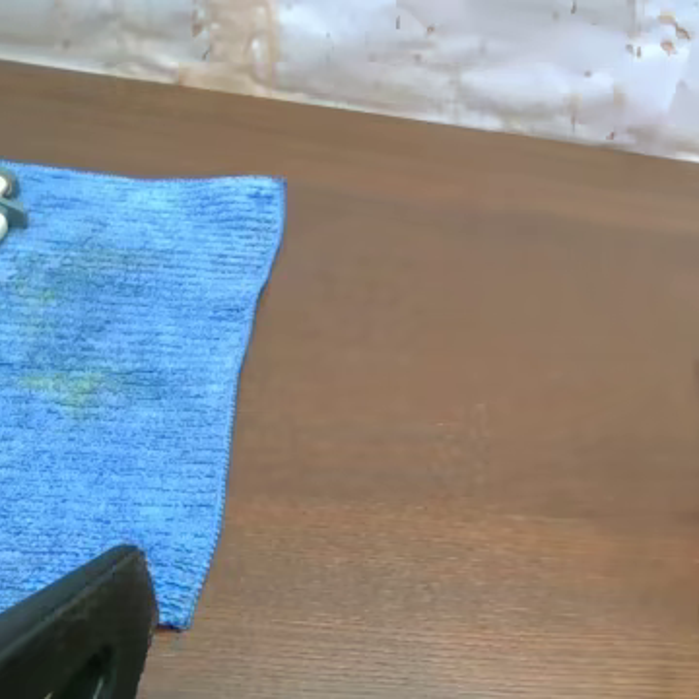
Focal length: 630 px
Operator check: the cloth @ <24, 449> left or right of TCP? -> I'd say left.
By how much should the gripper move forward to bring its tips level with the cloth @ <24, 449> (m)? A rough figure will do. -> About 0.13 m.
